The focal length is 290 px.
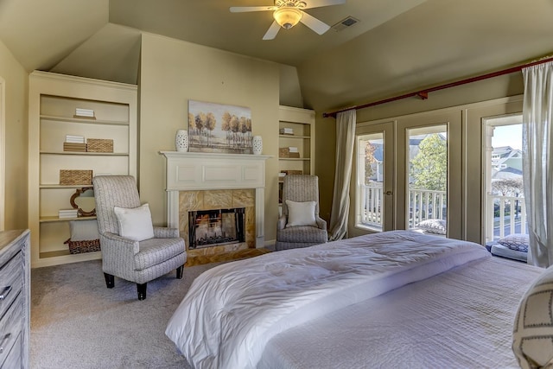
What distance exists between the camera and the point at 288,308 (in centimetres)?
116

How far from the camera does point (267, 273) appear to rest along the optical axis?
1549 millimetres

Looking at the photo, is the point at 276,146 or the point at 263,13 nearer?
the point at 263,13

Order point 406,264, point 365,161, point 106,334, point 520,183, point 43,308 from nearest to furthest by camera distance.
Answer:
point 406,264, point 106,334, point 43,308, point 520,183, point 365,161

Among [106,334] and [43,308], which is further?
[43,308]

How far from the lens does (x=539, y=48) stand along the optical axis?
2.85 meters

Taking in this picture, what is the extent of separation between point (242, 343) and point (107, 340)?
1570mm

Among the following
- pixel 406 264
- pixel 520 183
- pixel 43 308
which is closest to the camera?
pixel 406 264

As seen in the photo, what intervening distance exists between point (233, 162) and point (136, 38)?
2.08 m

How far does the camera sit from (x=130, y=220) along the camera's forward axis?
3021 mm

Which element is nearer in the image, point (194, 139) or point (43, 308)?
point (43, 308)

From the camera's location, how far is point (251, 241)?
4.58 metres

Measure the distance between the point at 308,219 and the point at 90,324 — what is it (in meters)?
2.78

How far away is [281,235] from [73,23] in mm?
3393

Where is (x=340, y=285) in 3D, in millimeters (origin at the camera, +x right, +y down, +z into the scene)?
(297, 467, 1342)

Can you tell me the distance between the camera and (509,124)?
3.20m

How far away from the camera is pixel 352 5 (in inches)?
121

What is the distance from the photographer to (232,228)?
4574 millimetres

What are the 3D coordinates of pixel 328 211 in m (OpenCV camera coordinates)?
(0.98, 0.50, 5.47)

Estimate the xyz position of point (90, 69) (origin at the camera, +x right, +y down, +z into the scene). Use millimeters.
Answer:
(-2582, -1593, 4031)

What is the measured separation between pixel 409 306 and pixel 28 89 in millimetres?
4494

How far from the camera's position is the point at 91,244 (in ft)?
12.7

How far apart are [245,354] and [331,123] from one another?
4773 mm
